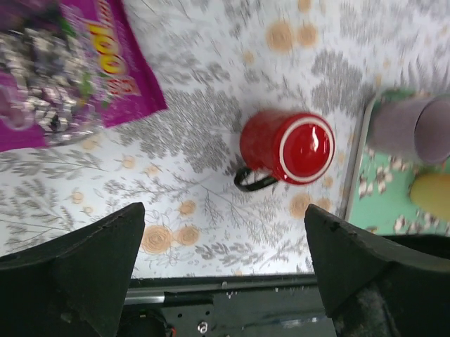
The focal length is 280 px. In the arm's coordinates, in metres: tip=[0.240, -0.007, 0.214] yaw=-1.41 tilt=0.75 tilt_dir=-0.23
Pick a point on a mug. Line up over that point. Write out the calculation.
Mug: at (288, 144)
Spot straight below the gripper: (168, 158)
Offset right in the picture ≈ 0.112 m
Offset up in the picture ≈ 0.023 m
Picture right, in the arm's axes = (cos(yaw), sin(yaw)) = (cos(-1.41), sin(-1.41)) = (0.160, -0.987)
Picture up, in the arm's axes = (-sin(yaw), cos(yaw)) = (0.987, 0.160)
Move = offset right × picture right + offset up × picture up = 0.112 × (0.160, -0.987) + 0.023 × (0.987, 0.160) = (0.041, -0.107) m
Goal = tip + move = (0.240, -0.007) + (0.041, -0.107) = (0.281, -0.114) m
Distance to move = √(0.041² + (-0.107)²) = 0.115 m
Lined up before the move (within 0.02 m)? 0.115 ≥ 0.02, so no
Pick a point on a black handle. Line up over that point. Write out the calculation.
Black handle: at (244, 171)
Spot straight below the gripper: (168, 158)
Offset right in the picture ≈ 0.098 m
Offset up in the picture ≈ -0.020 m
Picture right, in the arm's axes = (cos(yaw), sin(yaw)) = (cos(-1.41), sin(-1.41)) = (0.160, -0.987)
Picture up, in the arm's axes = (-sin(yaw), cos(yaw)) = (0.987, 0.160)
Move = offset right × picture right + offset up × picture up = 0.098 × (0.160, -0.987) + (-0.020) × (0.987, 0.160) = (-0.004, -0.100) m
Goal = tip + move = (0.240, -0.007) + (-0.004, -0.100) = (0.236, -0.107) m
Distance to move = √((-0.004)² + (-0.100)²) = 0.100 m
Lined up before the move (within 0.02 m)? 0.100 ≥ 0.02, so no
